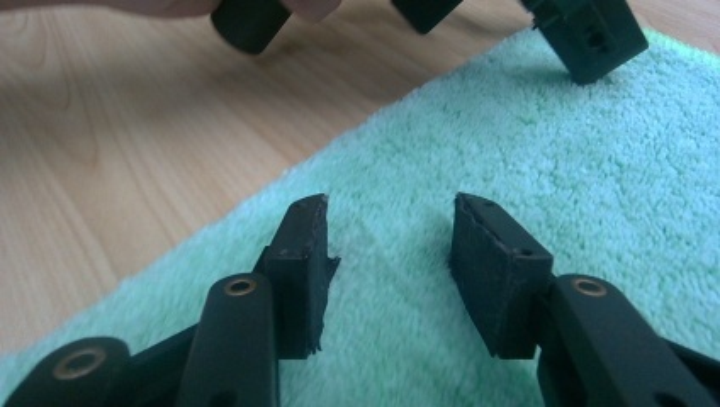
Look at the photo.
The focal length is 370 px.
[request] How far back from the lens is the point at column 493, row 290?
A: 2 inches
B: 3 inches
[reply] B: 3 inches
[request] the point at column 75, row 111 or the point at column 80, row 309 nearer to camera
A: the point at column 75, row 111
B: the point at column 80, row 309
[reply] B: the point at column 80, row 309
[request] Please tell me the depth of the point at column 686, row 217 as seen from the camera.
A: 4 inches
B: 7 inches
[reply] A: 4 inches
